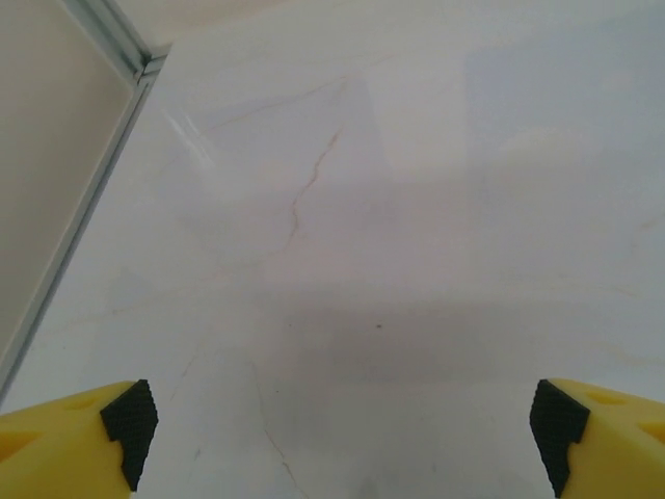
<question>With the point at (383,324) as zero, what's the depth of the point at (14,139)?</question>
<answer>~0.148 meters</answer>
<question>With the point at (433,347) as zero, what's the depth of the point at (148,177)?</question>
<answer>~0.145 meters</answer>
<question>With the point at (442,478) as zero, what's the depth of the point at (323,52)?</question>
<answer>~0.201 meters</answer>
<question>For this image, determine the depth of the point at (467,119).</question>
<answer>~0.267 meters</answer>
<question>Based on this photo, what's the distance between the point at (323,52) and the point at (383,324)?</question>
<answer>~0.268 meters</answer>
